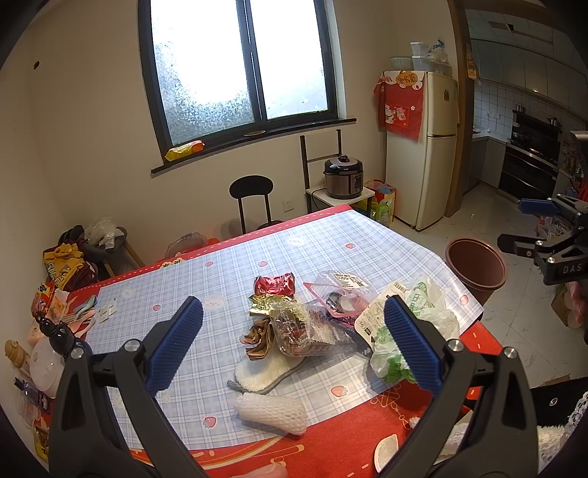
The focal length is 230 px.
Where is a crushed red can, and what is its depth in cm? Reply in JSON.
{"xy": [282, 284], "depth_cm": 52.0}
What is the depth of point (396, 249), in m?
0.617
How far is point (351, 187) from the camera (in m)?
1.469
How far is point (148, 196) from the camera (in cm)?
119.1
